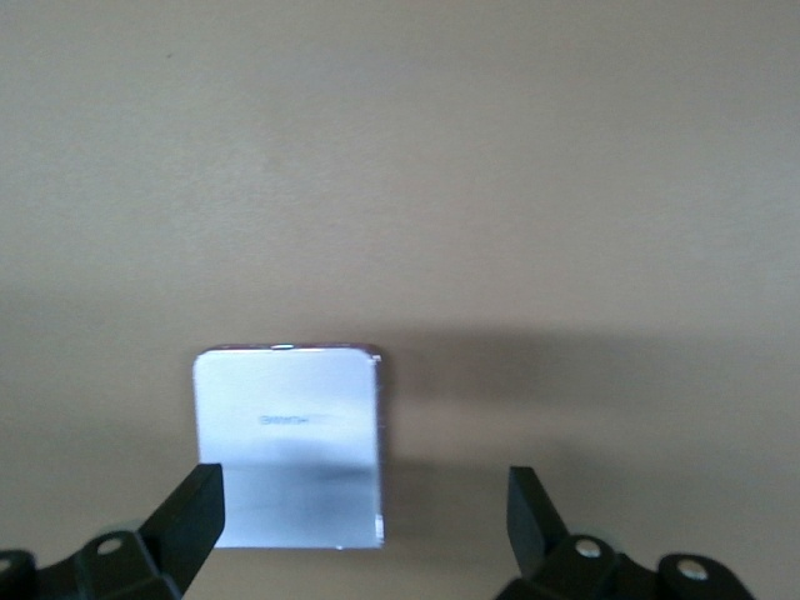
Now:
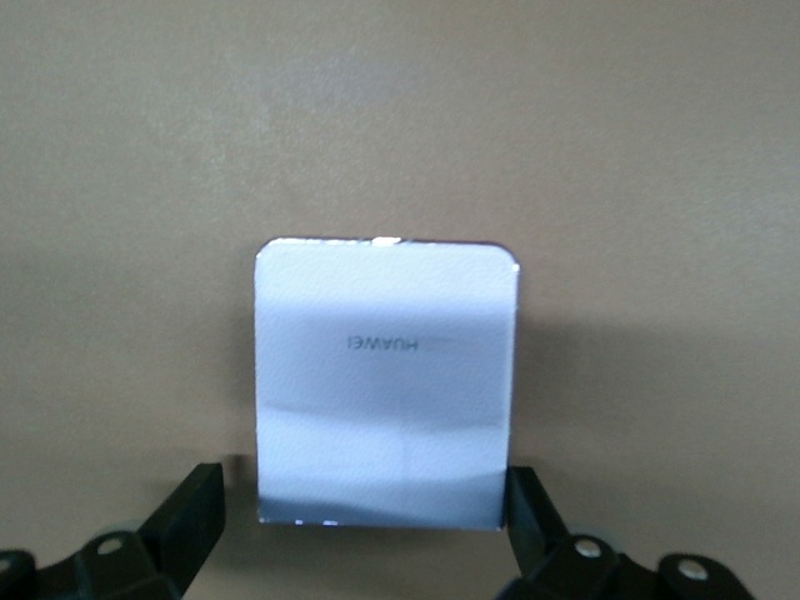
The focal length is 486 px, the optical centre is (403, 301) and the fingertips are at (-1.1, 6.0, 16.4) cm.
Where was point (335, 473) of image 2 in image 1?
[258, 511]
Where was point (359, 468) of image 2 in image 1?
[275, 507]
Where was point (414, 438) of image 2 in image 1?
[311, 484]
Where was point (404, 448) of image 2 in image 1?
[305, 492]
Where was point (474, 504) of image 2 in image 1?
[358, 530]
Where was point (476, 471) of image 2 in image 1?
[357, 507]
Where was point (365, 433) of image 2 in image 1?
[277, 482]
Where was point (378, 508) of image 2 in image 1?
[291, 535]
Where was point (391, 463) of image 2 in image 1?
[297, 503]
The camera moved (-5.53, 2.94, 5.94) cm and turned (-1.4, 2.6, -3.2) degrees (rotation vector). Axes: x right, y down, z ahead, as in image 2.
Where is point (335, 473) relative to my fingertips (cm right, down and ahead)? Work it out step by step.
Same point in image 1: (258, 511)
Lens distortion: small
With the camera's turn undone = (258, 511) rotated by (1.4, -2.6, 3.2) degrees = (224, 491)
Disparity in x = 224 - 335 = -111 px
Pixels from centre = 224 - 403 = -179 px
Depth = (focal length * move right - pixels from centre * move ahead) / disparity = (486 * (-5.53) - (-179) * 5.94) / (-111) = (-2687.58 - (-1063.26)) / (-111) = -1624.32 / (-111) = 14.6 cm
Right of the camera = (x - centre x) * depth / focal length = (335 - 403) * 14.6 / 486 = -2.0 cm
Down from the camera = (y - centre y) * depth / focal length = (473 - 301) * 14.6 / 486 = 5.2 cm
Offset = (right, down, depth) - fingertips = (-2.0, 5.2, 14.6) - (-1.1, 6.0, 16.4) = (-0.9, -0.8, -1.8) cm
Between the fingers? yes
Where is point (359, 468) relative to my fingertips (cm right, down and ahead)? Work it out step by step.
Same point in image 1: (275, 507)
Lens distortion: small
With the camera's turn undone = (275, 507) rotated by (1.4, -2.6, 3.2) degrees = (241, 488)
Disparity in x = 241 - 359 = -118 px
Pixels from centre = 241 - 403 = -162 px
Depth = (focal length * move right - pixels from centre * move ahead) / disparity = (486 * (-5.53) - (-162) * 5.94) / (-118) = (-2687.58 - (-962.28)) / (-118) = -1725.3 / (-118) = 14.6 cm
Right of the camera = (x - centre x) * depth / focal length = (359 - 403) * 14.6 / 486 = -1.3 cm
Down from the camera = (y - centre y) * depth / focal length = (468 - 301) * 14.6 / 486 = 5.0 cm
Offset = (right, down, depth) - fingertips = (-1.3, 5.0, 14.6) - (-1.1, 6.0, 16.4) = (-0.2, -1.0, -1.8) cm
Between the fingers? maybe
